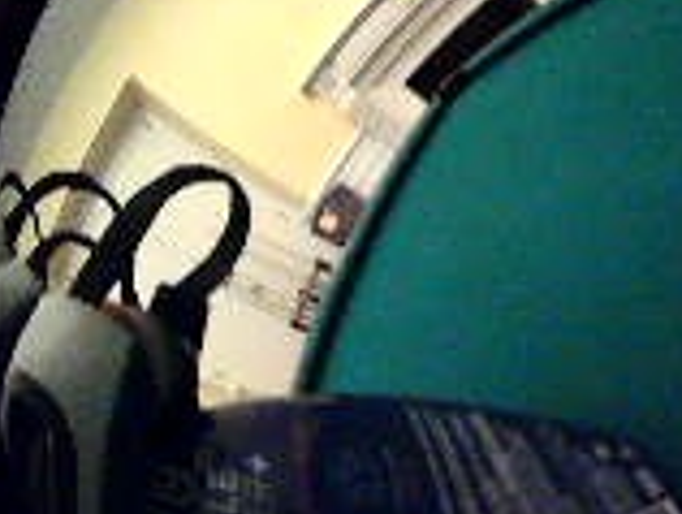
Prompt: whether the point at (628, 10) is farther from the viewer than the point at (351, 196)
Write 1 for yes and 0 for no.
Response: 0

Prompt: Camera-to-point at (394, 131) range in m? Tell me briefly.
Response: 2.50 m from the camera.

Prompt: The point at (334, 364) is how far from the camera in m? Tell me briefly.
Response: Looks like 0.58 m.

Prompt: I'm checking: the point at (382, 110) further than 2 m from the camera? Write 1 for yes and 0 for no.
Response: 1

Prompt: What's the camera depth reading for the point at (304, 118) in m? Tell me briefly.
Response: Maybe 2.63 m.

Prompt: What depth would a depth sensor at the camera report for the point at (377, 58) in m? Tell me briefly.
Response: Roughly 2.29 m.

Prompt: Find the distance between the point at (382, 110) and the point at (334, 364). Give it in m. Answer in a sentence.
Response: That's roughly 2.31 m.

